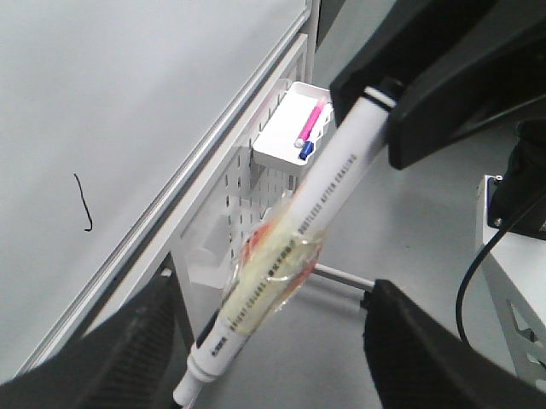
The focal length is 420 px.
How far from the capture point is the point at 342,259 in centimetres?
144.1

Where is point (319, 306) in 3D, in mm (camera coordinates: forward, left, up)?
(1245, -135, -351)

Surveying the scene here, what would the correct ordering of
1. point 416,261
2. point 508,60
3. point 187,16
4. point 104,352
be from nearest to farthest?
point 104,352 → point 508,60 → point 187,16 → point 416,261

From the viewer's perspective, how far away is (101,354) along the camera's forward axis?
0.074 m

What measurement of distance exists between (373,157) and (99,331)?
85 mm

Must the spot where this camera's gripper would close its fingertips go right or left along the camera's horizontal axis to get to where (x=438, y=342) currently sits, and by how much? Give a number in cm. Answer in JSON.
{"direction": "right", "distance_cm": 3.2}

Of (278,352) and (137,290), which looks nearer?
(137,290)

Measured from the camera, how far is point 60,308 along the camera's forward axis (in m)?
0.289

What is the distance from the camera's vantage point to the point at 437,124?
119mm

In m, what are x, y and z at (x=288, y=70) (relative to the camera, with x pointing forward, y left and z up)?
(0.677, -0.024, 0.189)

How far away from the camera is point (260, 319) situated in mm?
141

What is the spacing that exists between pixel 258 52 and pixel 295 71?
0.233 m

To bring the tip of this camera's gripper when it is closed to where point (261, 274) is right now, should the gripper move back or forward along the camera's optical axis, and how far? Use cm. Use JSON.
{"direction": "forward", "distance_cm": 2.0}

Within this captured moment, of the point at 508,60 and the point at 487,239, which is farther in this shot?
the point at 487,239

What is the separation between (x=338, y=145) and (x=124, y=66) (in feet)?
0.682

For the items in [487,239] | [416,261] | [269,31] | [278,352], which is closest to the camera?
[487,239]

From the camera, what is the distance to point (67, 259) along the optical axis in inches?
11.09

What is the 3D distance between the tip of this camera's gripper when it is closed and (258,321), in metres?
0.028

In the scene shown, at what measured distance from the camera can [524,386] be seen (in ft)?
0.229

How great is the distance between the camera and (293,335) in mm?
1183

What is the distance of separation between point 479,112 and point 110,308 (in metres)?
0.326

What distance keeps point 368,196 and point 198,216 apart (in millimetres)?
1255

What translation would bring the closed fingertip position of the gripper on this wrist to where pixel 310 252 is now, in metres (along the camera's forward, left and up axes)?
(0.017, -0.012, 0.012)

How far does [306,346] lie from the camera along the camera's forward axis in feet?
3.805

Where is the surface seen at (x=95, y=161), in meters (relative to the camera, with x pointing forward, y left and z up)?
(0.280, 0.118, 0.017)

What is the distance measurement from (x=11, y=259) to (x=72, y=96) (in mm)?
97

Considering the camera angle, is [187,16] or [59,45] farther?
[187,16]
